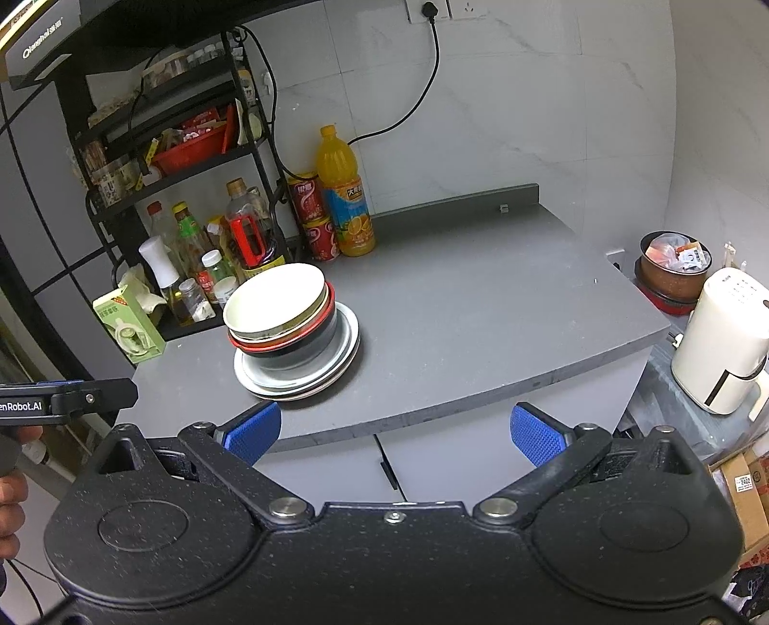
The real width of the orange juice bottle is roughly 0.077 m.
Of the orange juice bottle and the plate at [279, 382], the one farther from the camera is the orange juice bottle.
